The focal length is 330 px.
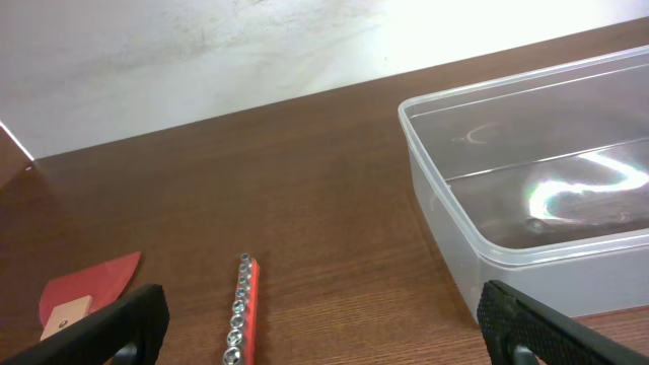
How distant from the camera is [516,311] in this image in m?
0.077

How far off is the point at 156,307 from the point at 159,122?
629mm

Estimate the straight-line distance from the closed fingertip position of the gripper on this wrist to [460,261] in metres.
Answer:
0.162

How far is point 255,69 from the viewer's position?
1.939 feet

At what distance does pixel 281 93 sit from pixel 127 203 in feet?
1.051

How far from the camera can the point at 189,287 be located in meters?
0.316

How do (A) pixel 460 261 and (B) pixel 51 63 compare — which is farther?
(B) pixel 51 63

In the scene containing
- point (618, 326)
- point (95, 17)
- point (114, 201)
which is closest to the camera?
point (618, 326)

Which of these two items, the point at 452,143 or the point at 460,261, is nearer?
the point at 460,261

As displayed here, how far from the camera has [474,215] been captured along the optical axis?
0.310 metres

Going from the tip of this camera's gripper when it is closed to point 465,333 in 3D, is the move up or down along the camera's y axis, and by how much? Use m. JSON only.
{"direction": "down", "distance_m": 0.072}

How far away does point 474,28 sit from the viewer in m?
0.568

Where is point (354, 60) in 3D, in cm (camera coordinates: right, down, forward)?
(5.0, -22.1, 59.1)

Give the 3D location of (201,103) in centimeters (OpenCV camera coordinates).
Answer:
(-23.6, -15.0, 62.1)

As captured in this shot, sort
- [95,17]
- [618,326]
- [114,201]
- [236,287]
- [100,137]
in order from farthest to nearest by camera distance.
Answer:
1. [100,137]
2. [95,17]
3. [114,201]
4. [236,287]
5. [618,326]

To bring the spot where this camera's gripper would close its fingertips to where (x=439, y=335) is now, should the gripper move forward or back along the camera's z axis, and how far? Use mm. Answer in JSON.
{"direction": "forward", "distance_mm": 140}

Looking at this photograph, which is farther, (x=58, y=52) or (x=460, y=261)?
(x=58, y=52)

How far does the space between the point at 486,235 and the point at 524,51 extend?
0.444 metres

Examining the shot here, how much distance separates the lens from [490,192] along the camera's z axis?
0.329 m

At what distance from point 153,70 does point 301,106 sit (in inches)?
10.65

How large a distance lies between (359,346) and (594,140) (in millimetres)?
308

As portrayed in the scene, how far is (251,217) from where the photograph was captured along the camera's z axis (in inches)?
14.87

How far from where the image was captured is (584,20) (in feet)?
1.861

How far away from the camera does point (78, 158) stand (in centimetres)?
61.3

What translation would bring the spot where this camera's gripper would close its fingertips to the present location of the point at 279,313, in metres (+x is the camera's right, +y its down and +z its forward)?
(-0.038, 0.075, 0.179)

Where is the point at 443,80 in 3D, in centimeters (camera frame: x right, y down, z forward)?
(19.5, -17.1, 54.6)

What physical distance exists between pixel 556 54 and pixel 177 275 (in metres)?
0.646
